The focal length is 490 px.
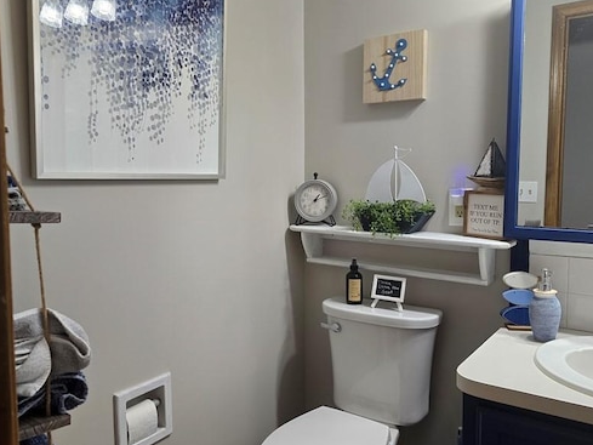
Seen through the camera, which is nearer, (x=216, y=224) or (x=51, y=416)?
(x=51, y=416)

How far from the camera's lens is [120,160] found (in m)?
1.35

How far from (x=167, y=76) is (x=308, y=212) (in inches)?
30.8

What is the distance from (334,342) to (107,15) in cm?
131

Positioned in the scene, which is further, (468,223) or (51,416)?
(468,223)

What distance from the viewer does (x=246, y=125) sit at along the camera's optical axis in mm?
1782

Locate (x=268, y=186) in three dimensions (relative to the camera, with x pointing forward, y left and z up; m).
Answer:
(1.91, 0.11, 0.14)

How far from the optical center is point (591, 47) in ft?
4.74

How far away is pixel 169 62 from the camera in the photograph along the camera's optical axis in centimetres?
146

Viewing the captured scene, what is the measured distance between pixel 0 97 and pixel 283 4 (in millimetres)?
1681

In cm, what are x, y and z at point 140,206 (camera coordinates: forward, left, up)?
(143, 45, 5)

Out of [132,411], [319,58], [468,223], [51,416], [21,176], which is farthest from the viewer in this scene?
[319,58]

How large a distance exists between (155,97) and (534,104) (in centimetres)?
115

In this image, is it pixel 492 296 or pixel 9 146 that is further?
pixel 492 296

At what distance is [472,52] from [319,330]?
1.23 meters

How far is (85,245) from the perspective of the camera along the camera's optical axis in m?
1.29

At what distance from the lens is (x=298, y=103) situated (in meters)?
2.04

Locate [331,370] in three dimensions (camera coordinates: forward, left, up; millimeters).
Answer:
(2093, -149, -627)

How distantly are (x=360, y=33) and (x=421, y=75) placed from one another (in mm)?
328

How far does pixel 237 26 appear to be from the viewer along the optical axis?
1.71 m

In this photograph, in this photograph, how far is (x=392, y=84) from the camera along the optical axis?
181cm

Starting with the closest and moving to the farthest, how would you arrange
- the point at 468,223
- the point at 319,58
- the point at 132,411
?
the point at 132,411
the point at 468,223
the point at 319,58

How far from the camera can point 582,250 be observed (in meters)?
1.50
